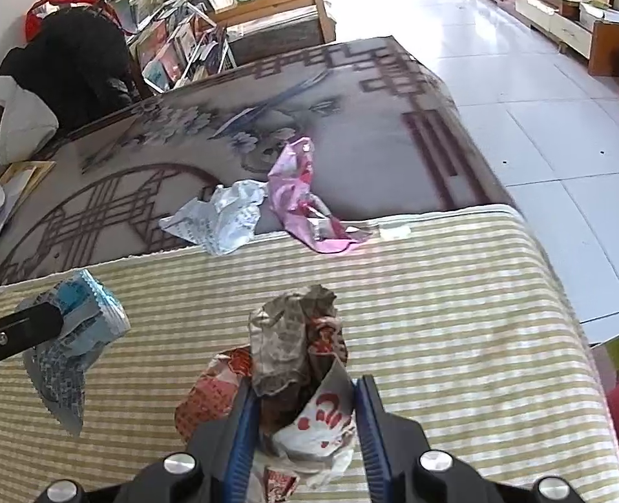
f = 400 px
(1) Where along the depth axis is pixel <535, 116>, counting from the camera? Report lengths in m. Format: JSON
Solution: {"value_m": 1.573}
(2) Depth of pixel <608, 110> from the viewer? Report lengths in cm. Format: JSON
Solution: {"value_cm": 152.2}
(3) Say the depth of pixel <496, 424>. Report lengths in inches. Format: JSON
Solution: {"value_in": 8.3}
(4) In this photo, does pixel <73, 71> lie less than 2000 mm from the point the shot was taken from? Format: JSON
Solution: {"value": true}
